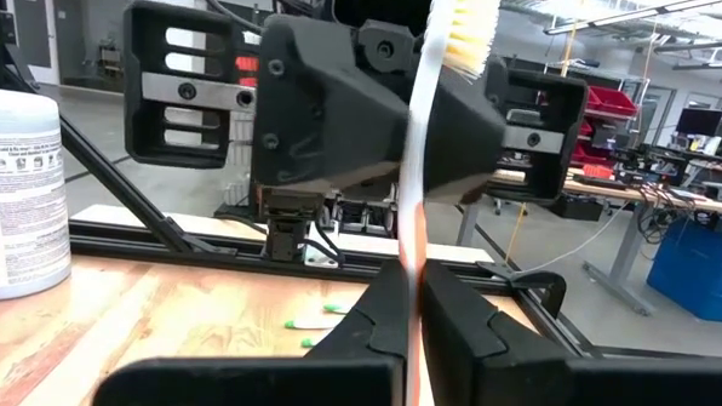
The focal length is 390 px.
Depth of the point at (619, 349) from the viewer?
=> 1.95 metres
what depth is the point at (655, 126) at
=> 4.77 metres
How far from the camera would you say the point at (239, 275) is?
=> 0.56 metres
Depth to the point at (637, 81), please.
=> 4.69 metres
